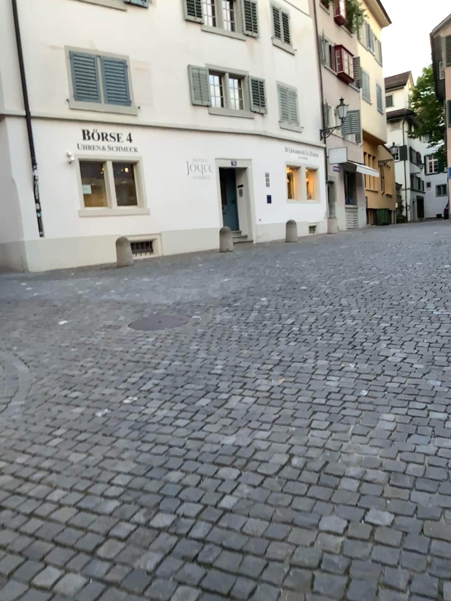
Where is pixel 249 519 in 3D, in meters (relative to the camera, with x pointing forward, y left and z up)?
(2.19, -0.11, -0.98)

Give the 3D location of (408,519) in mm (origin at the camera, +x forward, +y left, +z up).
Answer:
(2080, -764, -934)

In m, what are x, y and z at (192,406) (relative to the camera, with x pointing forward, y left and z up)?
(3.50, 0.22, -0.78)

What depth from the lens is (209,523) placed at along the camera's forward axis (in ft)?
7.19

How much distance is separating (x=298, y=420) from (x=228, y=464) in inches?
25.2

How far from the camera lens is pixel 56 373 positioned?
457 cm

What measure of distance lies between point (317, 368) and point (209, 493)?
1.81 metres

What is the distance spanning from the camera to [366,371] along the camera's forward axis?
3818 mm

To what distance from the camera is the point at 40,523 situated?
7.66ft

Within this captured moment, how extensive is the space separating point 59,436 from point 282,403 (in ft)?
4.82

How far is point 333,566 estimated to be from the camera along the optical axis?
1.85 m

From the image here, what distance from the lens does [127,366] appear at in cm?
458

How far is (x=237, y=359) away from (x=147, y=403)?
1.10 m

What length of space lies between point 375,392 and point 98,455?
1.85 m

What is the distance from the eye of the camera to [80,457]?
2904 millimetres

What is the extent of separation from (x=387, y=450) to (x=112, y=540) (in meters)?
1.44

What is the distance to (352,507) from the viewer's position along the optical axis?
2.19 meters

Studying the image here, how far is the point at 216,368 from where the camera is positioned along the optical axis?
427cm
